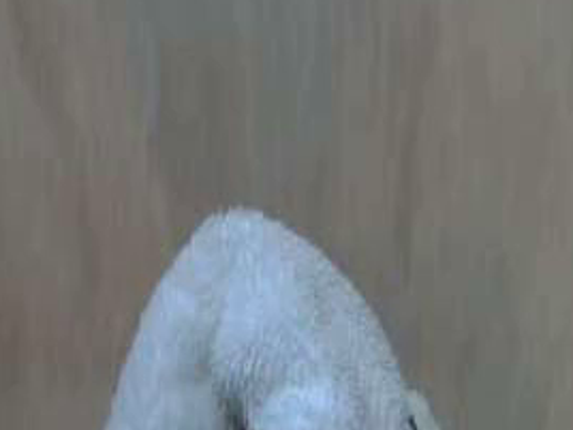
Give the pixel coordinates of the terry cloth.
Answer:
(255, 364)

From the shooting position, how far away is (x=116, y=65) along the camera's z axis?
0.808 feet

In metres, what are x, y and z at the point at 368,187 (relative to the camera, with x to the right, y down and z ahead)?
(0.031, -0.008, 0.256)

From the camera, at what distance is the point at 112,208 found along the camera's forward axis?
25.9cm

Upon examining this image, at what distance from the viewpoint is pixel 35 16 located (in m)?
0.242

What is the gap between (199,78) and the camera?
0.247 metres

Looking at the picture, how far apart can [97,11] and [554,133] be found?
16.6cm

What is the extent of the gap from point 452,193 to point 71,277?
0.145 m

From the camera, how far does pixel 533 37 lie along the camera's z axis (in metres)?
0.241

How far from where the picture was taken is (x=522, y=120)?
0.815ft

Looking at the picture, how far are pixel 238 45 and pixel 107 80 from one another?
0.155ft

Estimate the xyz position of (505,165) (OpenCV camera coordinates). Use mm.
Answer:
(80, -14, 253)

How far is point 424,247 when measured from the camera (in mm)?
262

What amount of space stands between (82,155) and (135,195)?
0.022m

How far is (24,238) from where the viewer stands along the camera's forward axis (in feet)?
0.860
